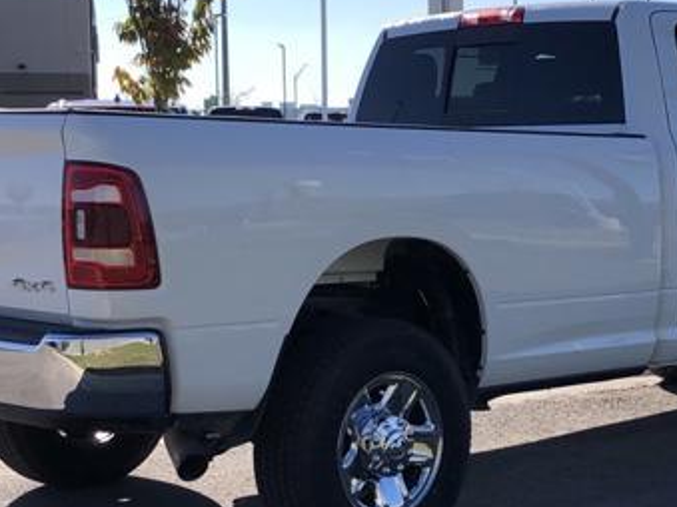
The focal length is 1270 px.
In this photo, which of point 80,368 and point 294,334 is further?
point 294,334

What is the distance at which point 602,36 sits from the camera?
5768 mm

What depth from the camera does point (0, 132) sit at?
4.08 m

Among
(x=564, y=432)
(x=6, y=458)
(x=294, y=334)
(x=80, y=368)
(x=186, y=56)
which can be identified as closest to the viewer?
(x=80, y=368)

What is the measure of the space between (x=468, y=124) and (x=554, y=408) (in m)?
2.29

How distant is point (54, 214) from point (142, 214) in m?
0.28

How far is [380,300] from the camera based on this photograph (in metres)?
5.02

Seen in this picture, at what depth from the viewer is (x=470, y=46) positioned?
20.6ft

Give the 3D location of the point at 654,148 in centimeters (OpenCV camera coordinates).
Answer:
(135, -45, 540)

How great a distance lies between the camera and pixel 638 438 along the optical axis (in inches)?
271

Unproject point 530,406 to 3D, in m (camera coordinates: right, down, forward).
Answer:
(1.18, 0.94, 7.75)

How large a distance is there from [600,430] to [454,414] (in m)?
2.60

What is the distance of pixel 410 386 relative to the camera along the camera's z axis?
4676 millimetres

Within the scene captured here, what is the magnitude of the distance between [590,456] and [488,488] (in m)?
0.86

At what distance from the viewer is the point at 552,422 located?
7318mm

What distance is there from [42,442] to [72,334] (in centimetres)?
197

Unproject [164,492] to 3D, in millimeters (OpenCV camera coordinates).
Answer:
(-804, 1107, 5918)

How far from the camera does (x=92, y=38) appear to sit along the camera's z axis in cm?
5300

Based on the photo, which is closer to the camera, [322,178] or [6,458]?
[322,178]

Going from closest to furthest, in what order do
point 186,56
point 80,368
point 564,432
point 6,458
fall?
point 80,368 → point 6,458 → point 564,432 → point 186,56

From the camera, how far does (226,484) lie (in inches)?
238

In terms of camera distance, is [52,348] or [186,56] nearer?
[52,348]

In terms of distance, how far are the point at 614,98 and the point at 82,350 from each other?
2875 mm
